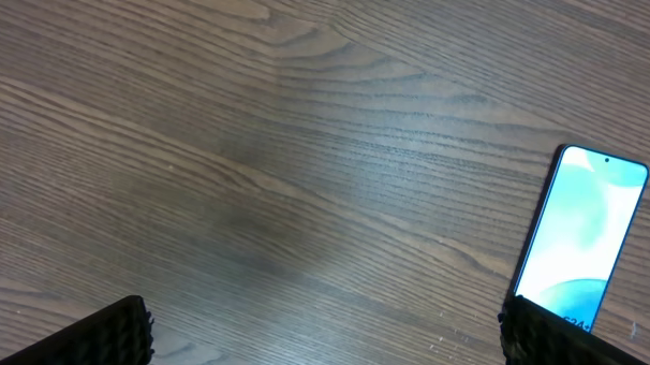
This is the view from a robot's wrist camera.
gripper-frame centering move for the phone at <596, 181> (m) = 0.229 right, 0.043 down
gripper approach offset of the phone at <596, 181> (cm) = 18.8
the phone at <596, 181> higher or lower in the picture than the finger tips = higher
